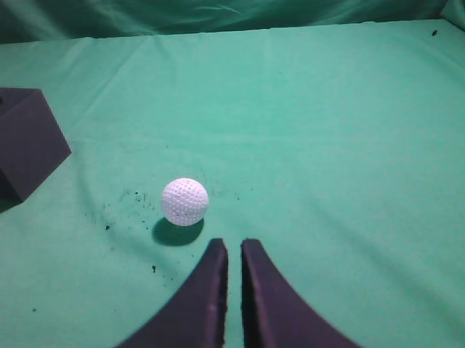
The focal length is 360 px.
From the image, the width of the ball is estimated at 4 cm.
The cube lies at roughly 34 cm from the camera.
